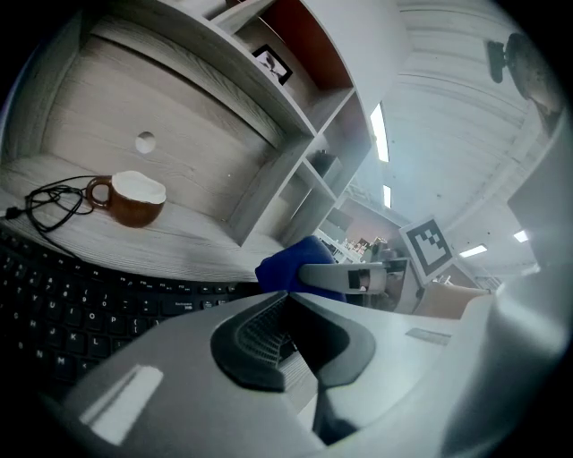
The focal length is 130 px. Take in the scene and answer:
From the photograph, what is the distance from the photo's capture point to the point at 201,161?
293 mm

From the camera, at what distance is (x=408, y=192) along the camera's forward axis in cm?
274.3

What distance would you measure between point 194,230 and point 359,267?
0.321 m

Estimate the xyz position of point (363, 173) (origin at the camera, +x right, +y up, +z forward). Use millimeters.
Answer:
(2370, 1658, 3594)

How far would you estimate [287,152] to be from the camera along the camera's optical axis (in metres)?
0.334

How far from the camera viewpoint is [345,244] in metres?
2.425

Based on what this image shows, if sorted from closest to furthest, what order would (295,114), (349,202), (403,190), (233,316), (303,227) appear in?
1. (233,316)
2. (295,114)
3. (303,227)
4. (403,190)
5. (349,202)

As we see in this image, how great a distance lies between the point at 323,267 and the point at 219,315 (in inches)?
4.69

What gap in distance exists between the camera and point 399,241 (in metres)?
0.130

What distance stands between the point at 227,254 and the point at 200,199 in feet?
0.618

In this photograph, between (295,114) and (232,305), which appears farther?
(295,114)

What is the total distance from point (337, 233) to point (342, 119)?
227.3 cm

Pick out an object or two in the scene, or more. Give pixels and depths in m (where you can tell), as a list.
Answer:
- cloth (288,266): 0.173 m
- keys (54,305)

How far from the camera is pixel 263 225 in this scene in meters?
0.534

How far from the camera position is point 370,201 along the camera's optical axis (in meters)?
4.912

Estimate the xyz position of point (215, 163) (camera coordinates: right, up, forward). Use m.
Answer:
(-0.188, 0.172, 0.315)

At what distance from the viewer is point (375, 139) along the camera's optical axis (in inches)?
17.21

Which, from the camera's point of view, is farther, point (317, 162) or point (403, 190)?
point (403, 190)
